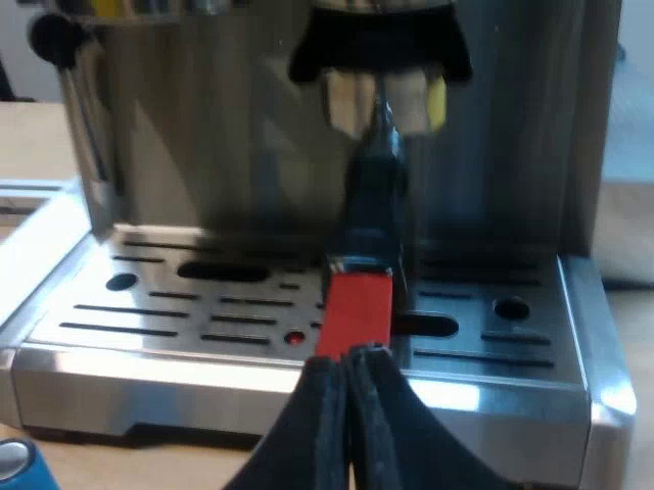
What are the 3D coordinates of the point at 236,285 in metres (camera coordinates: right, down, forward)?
(-0.058, 0.017, 0.362)

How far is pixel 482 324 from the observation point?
0.323m

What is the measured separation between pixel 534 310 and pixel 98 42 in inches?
11.03

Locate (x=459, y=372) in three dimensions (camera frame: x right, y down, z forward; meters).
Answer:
(0.058, 0.055, 0.296)

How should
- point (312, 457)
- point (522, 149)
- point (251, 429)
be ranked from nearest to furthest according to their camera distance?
point (312, 457), point (251, 429), point (522, 149)

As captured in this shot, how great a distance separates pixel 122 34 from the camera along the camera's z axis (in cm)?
34.9

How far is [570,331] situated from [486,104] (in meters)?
0.127

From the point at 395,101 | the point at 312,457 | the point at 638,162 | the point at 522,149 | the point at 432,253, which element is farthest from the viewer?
the point at 638,162

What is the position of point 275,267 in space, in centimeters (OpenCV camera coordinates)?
(-3.6, 0.7, 37.4)

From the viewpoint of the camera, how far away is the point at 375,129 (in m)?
0.277

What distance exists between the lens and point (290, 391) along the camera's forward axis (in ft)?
0.980

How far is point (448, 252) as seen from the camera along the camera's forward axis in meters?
0.378

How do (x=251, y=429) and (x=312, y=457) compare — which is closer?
(x=312, y=457)

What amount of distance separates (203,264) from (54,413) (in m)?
0.115

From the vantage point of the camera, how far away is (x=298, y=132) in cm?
36.4

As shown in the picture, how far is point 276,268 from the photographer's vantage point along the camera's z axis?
1.228 ft

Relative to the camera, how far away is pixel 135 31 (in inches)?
13.65

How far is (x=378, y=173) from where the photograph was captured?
24.4cm

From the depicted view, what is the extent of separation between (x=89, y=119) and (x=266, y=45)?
0.389 feet

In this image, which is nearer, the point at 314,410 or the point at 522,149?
the point at 314,410

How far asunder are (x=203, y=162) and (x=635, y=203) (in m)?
0.271

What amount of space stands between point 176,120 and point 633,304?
31.7 cm

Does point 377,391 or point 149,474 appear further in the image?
point 149,474
